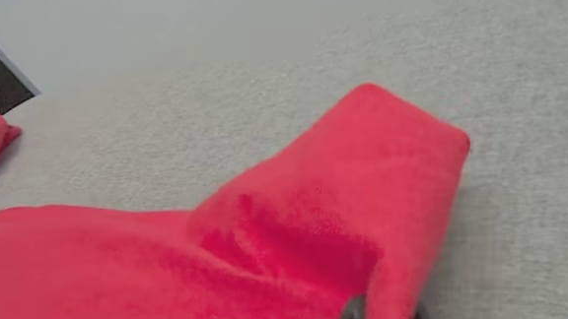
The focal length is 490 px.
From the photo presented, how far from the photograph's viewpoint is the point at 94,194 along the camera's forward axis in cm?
26.3

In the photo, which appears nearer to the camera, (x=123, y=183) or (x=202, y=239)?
(x=202, y=239)

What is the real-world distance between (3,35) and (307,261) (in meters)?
0.988

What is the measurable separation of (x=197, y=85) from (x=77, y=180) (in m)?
0.087

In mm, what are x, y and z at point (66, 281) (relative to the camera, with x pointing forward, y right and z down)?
(156, -65, 37)

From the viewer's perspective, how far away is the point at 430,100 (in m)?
0.182

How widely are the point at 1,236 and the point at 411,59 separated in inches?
6.75

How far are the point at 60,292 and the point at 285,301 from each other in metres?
0.075

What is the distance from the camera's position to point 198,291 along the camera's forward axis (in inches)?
5.28

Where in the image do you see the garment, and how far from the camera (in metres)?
(297, 266), 0.117 metres

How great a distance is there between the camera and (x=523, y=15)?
20.3 cm

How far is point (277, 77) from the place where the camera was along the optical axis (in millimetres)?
270

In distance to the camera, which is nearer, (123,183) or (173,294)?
(173,294)

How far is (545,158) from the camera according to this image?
0.134m

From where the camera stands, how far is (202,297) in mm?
132

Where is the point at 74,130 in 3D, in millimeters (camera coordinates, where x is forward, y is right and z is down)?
(361, -138, -18)

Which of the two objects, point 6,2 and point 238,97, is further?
point 6,2

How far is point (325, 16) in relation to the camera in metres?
0.308
